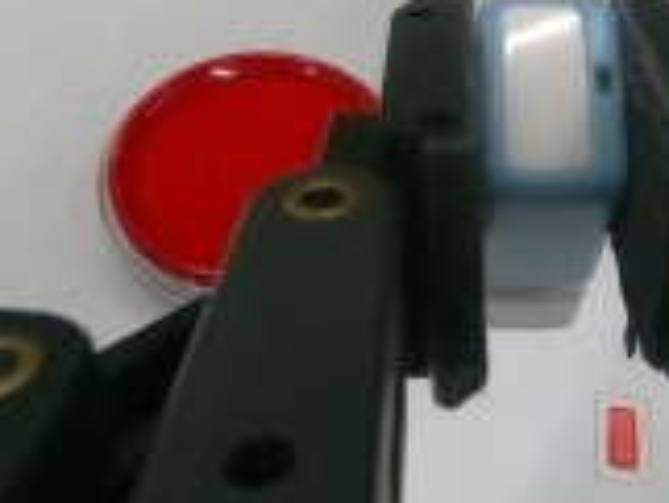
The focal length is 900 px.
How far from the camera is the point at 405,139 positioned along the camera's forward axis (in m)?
0.085

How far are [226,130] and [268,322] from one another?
18.6 centimetres

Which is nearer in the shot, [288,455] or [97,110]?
[288,455]

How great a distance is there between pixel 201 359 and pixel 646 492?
0.169 metres

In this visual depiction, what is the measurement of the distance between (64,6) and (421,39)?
0.734 ft

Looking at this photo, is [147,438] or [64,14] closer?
[147,438]

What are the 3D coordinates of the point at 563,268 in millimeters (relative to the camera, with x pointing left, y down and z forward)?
(-29, 2, 111)

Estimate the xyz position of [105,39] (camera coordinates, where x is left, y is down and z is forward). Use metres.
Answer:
(0.070, -0.066, 0.287)

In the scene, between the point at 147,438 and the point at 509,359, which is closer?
the point at 147,438

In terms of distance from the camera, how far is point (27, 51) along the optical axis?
0.285 meters

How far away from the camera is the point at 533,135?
9.7 centimetres

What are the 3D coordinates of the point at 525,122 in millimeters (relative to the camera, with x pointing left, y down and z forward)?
(-21, -14, 98)

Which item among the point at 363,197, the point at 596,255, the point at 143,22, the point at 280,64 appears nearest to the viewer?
the point at 363,197

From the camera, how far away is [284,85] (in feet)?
0.838

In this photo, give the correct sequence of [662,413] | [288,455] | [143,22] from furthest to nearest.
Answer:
1. [143,22]
2. [662,413]
3. [288,455]

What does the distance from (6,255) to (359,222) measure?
188mm

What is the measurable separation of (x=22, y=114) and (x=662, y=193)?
0.736ft

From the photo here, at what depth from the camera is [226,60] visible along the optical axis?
257 mm

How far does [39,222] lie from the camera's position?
25.0 centimetres

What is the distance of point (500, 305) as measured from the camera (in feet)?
0.407

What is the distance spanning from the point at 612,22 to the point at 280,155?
0.149 meters

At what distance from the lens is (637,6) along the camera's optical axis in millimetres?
102

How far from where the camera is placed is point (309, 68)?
25.4cm
